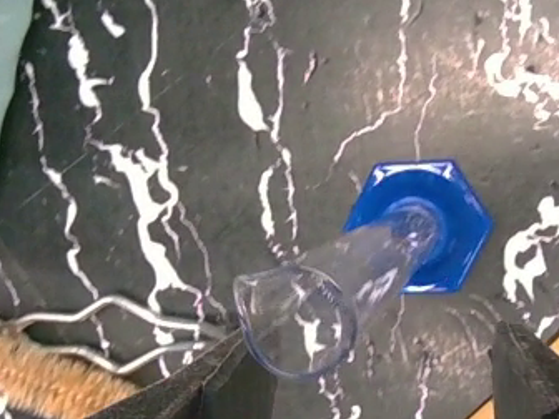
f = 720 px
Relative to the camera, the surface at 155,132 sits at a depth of 31.1 centimetres.
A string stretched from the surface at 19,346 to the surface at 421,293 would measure 17.2 centimetres.
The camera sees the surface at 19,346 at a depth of 32.5 centimetres.
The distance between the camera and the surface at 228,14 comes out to 29.5 centimetres.
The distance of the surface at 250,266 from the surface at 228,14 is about 10.1 centimetres.
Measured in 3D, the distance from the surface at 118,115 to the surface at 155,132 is 1.7 centimetres.
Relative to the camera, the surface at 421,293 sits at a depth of 28.1 centimetres.
